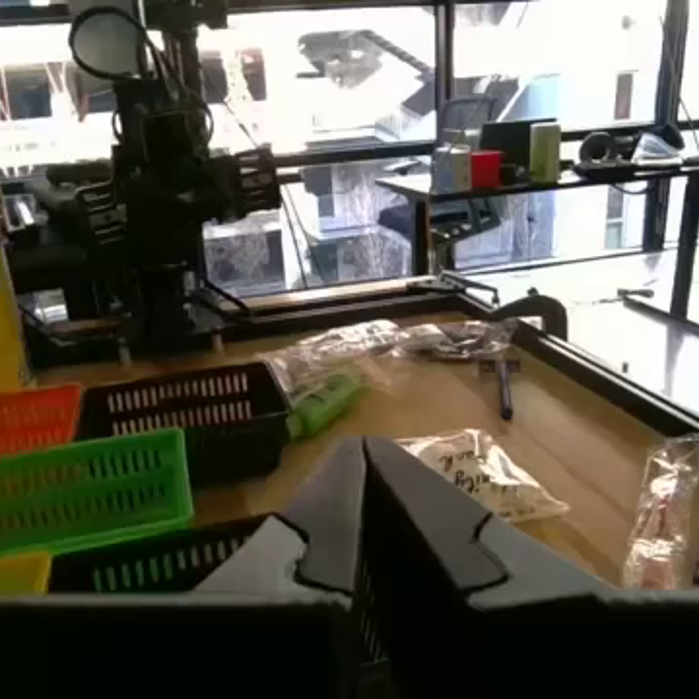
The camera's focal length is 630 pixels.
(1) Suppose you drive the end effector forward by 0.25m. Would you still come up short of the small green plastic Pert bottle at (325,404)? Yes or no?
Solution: Yes
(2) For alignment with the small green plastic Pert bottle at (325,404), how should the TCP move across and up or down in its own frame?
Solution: Right by 0.001m, down by 0.171m
